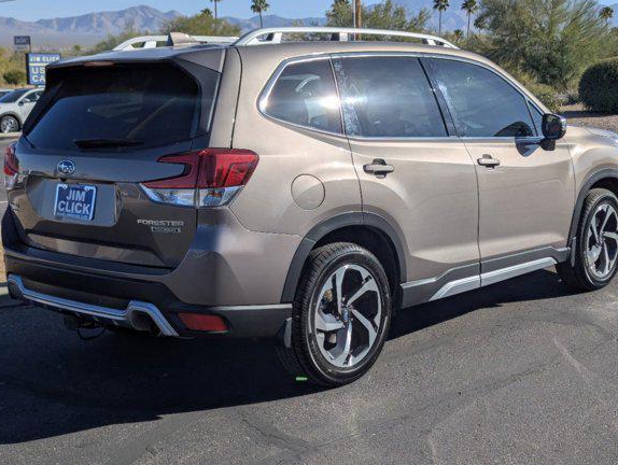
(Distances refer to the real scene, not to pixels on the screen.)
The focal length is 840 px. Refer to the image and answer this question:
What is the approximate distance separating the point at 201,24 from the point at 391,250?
58278 mm

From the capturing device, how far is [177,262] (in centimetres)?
406

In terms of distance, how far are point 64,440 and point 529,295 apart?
3.95m

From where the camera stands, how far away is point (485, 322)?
19.5 feet

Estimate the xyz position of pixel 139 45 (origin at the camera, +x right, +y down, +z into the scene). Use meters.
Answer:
(-1.13, -1.25, 5.61)

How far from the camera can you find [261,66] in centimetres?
437

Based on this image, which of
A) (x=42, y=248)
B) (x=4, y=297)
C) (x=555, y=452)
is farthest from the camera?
(x=4, y=297)

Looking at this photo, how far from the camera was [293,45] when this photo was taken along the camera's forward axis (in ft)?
15.1

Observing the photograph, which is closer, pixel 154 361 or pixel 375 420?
pixel 375 420

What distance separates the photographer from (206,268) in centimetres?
402

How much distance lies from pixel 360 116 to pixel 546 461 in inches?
84.2

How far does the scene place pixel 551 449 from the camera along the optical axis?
3.87 m

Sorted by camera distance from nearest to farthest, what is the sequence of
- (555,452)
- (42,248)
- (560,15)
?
(555,452) < (42,248) < (560,15)

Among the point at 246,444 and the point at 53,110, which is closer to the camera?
the point at 246,444

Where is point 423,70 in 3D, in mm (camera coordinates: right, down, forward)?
(730, -1031, 5324)

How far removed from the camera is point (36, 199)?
461 cm

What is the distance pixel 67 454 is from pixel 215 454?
0.69 m

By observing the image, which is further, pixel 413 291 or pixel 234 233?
pixel 413 291

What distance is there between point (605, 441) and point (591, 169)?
9.47 feet

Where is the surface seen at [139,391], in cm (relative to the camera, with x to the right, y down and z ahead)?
(-94, 88, 467)

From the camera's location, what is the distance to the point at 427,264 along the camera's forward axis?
5.08 m

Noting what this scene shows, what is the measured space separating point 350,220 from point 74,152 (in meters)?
1.51

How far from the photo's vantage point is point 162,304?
4096 millimetres
